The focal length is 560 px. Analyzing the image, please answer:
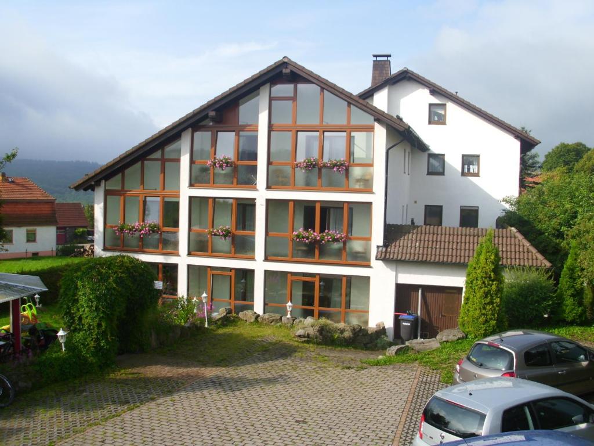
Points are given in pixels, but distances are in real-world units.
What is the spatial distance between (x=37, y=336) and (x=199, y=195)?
882 centimetres

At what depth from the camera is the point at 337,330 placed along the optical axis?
17969 millimetres

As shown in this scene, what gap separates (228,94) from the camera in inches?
813

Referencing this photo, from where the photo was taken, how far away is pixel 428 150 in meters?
28.6

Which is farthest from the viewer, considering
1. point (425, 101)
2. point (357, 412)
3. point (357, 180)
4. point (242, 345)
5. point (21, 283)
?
point (425, 101)

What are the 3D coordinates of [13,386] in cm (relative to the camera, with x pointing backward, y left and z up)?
(-1129, 571, -328)

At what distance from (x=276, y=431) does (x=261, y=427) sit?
13.1 inches

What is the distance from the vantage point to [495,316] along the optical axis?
53.5ft

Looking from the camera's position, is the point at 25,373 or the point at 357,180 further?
the point at 357,180

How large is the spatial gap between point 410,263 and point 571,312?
5201 millimetres

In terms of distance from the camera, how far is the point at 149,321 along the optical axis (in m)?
15.5

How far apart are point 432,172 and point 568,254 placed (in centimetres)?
957

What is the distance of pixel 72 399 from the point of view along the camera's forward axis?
11430 millimetres

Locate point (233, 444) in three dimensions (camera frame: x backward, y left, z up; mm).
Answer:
(-9273, 1049, -3656)

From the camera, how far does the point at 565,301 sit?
57.2ft

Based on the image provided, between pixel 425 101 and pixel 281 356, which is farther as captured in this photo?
pixel 425 101

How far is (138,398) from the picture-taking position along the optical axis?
1158 centimetres

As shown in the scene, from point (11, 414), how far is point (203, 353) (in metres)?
5.74

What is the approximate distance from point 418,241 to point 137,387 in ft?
37.0

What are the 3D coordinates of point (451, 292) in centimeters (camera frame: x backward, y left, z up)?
(-1941, -535, -242)

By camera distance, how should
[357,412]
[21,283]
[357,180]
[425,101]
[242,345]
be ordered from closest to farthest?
[357,412], [21,283], [242,345], [357,180], [425,101]

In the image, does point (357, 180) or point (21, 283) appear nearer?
point (21, 283)

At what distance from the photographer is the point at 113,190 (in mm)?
22812
